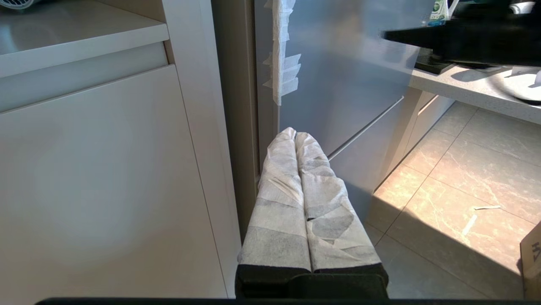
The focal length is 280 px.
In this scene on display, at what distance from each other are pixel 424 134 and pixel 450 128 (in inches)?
13.54

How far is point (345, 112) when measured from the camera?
60.5 centimetres

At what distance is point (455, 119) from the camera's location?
7.406ft

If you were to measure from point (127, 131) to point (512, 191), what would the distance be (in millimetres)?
2092

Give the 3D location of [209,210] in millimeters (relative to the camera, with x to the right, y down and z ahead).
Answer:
(-119, 107, 549)

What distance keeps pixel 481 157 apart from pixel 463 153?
0.378ft

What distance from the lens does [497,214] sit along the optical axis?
1.519 metres

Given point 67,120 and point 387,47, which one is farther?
point 387,47

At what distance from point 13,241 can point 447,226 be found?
170.0cm

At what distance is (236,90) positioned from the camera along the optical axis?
18.44 inches

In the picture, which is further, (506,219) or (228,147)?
(506,219)

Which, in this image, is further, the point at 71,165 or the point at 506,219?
the point at 506,219

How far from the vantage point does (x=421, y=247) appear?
4.479 feet

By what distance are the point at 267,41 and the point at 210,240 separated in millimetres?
423

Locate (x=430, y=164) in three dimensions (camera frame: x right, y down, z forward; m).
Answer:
(1.070, 0.055, 1.840)

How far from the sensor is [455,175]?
1759 millimetres

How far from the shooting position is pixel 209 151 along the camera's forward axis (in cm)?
47.8

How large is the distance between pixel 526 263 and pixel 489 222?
26.2cm

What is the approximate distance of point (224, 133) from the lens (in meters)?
0.486

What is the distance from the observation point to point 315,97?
48.7 cm

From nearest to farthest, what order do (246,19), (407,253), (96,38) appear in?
(96,38) → (246,19) → (407,253)

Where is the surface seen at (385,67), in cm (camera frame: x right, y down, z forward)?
(27.7, -21.0, 66.4)

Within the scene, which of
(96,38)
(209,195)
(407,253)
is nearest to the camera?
(96,38)
